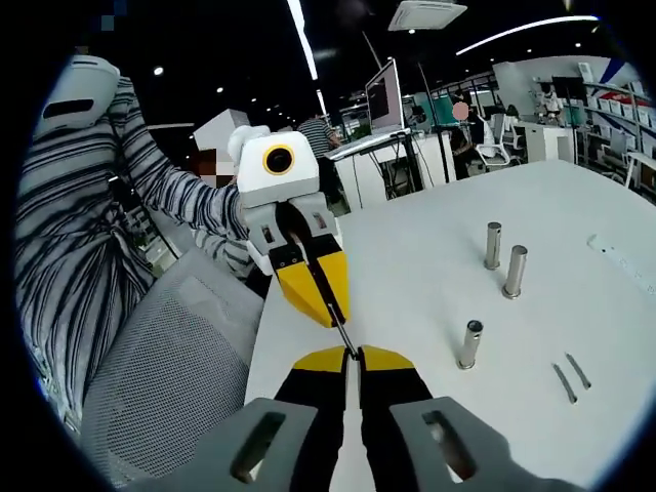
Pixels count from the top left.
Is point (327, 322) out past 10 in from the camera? no
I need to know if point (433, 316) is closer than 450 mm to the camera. yes
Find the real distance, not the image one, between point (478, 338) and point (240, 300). 33.4 cm
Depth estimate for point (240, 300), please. 32.4 cm
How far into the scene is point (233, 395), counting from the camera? 21.0 cm
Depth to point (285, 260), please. 14.6 cm
